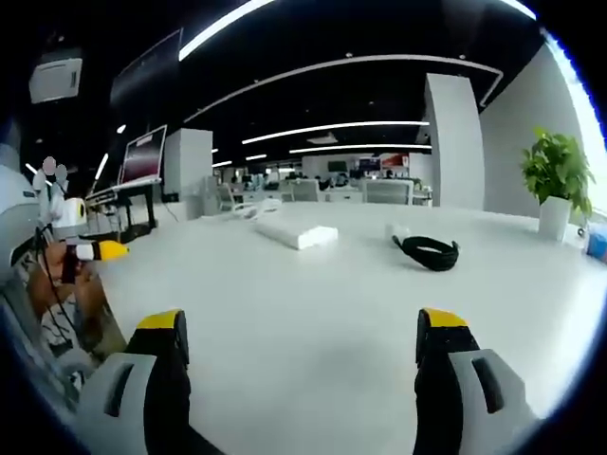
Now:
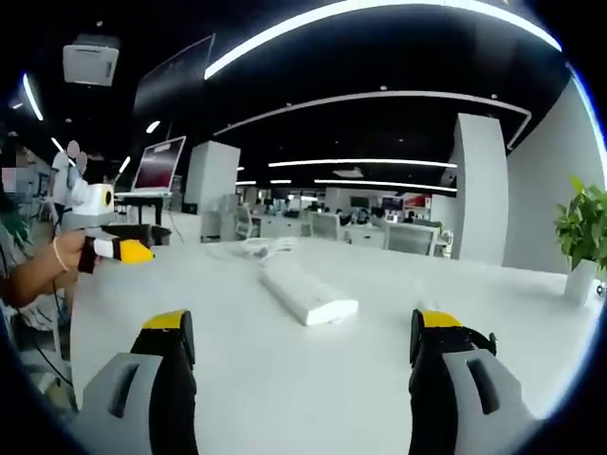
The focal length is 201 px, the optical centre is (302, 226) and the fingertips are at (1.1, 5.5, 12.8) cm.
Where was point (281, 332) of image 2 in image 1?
[275, 259]
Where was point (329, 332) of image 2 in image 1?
[317, 253]
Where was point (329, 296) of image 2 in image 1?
[313, 227]
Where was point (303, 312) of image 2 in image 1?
[294, 238]
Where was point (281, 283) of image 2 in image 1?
[272, 224]
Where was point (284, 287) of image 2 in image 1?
[274, 226]
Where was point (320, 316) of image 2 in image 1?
[308, 240]
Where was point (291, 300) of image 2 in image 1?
[282, 234]
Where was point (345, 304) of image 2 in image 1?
[327, 231]
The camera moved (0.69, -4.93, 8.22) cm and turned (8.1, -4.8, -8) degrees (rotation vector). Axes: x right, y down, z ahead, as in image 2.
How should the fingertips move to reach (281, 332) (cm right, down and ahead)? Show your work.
In image 1: (275, 259)
Lens distortion: too large to triangulate
Estimated depth ≈ 23.9 cm
Right of the camera ≈ -2.8 cm
Down from the camera ≈ 14.0 cm
Offset = (right, down, depth) − fingertips = (-2.8, 14.0, 23.9) − (1.1, 5.5, 12.8) = (-3.9, 8.5, 11.1) cm
Between the fingers? no
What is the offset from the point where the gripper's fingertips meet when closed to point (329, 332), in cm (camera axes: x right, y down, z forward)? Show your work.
In image 1: (317, 253)
Lens distortion: too large to triangulate
Estimated depth ≈ 24.8 cm
Right of the camera ≈ 3.8 cm
Down from the camera ≈ 14.6 cm
Offset = (right, down, depth) − fingertips = (3.8, 14.6, 24.8) − (1.1, 5.5, 12.8) = (2.7, 9.1, 12.0) cm
Between the fingers? no
